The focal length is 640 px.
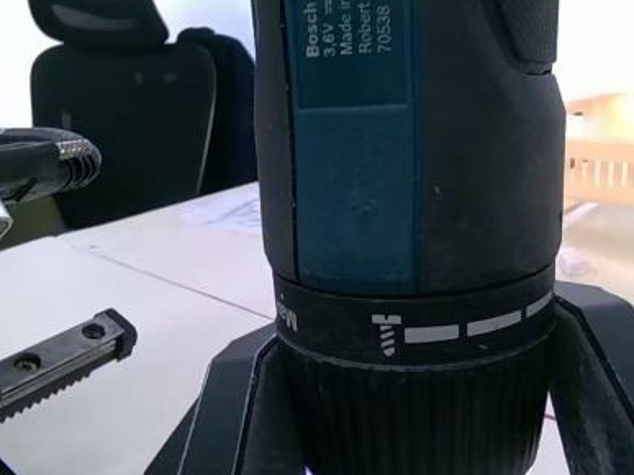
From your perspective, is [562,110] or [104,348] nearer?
[562,110]

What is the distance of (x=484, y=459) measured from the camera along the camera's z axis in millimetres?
79

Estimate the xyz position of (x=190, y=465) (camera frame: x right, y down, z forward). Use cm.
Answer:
(-1.3, 2.3, 6.5)

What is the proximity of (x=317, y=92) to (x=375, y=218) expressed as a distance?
0.049 ft

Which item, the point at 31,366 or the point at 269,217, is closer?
the point at 269,217

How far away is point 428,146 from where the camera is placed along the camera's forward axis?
6.8cm

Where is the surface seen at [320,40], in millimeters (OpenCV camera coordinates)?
(0, -20, 68)

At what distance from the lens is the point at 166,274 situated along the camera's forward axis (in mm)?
528

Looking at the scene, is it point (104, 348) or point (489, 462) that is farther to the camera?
point (104, 348)

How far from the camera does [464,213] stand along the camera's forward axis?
2.74 inches

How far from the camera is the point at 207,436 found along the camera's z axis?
2.69 inches

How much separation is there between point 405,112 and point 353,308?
22 mm

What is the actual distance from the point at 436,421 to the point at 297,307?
0.022m

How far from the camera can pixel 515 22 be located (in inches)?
2.66

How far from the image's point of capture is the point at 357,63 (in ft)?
0.223

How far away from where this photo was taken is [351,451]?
0.081 meters

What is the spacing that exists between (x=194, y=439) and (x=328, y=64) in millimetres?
42

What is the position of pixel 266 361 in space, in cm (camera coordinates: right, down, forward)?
(-0.6, 1.6, 8.2)

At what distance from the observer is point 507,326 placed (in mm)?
74

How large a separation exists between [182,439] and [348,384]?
0.020 meters

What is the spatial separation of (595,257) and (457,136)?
0.404m
